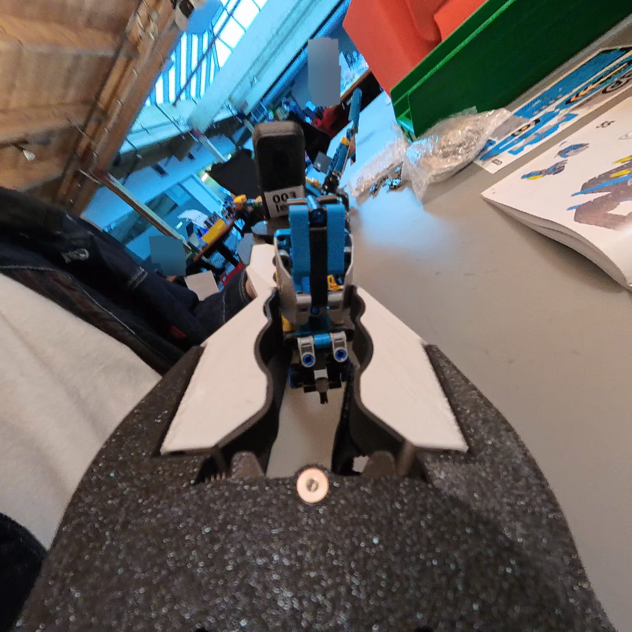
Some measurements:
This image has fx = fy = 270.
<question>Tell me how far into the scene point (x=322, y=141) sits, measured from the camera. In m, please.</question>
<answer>2.852</answer>
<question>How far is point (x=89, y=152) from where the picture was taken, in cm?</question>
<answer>493.8</answer>
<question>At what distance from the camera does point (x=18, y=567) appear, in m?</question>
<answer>0.171</answer>
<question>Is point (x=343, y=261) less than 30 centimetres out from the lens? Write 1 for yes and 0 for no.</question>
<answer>1</answer>
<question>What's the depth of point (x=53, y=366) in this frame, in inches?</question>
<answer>9.8</answer>
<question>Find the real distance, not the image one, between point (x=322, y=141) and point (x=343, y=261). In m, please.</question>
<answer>3.297</answer>
